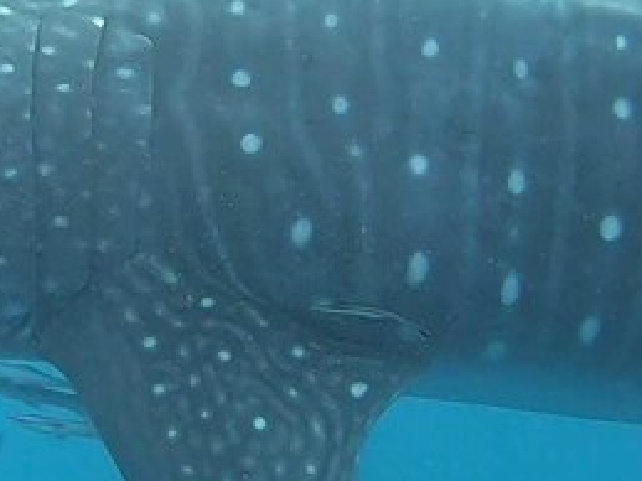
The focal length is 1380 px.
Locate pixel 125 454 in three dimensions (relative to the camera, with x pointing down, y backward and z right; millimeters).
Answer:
(599, -3874, -551)

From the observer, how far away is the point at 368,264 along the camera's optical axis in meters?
4.17

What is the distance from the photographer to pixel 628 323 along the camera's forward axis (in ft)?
14.4

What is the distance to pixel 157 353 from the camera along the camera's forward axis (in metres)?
4.01

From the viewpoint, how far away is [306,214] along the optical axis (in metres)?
4.13

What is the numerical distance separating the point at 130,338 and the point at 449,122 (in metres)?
1.15

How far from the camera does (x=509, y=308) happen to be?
4.29m

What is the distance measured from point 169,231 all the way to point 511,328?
110 centimetres

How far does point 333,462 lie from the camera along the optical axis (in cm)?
398

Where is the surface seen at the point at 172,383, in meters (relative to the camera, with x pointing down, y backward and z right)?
(0.41, -3.96, -0.43)

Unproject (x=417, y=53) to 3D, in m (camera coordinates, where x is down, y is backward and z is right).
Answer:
(-0.57, -4.24, 0.29)

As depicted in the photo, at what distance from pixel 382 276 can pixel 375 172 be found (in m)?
0.31

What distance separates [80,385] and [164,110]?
2.81ft

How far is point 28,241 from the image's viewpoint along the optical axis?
4.13 metres

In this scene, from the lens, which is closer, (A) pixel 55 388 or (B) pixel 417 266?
(B) pixel 417 266

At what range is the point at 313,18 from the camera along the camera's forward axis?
4258 millimetres

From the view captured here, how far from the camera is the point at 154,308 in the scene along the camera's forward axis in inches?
160

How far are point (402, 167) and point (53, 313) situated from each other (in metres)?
1.15

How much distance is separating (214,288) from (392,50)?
2.98ft

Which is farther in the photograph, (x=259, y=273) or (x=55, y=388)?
(x=55, y=388)
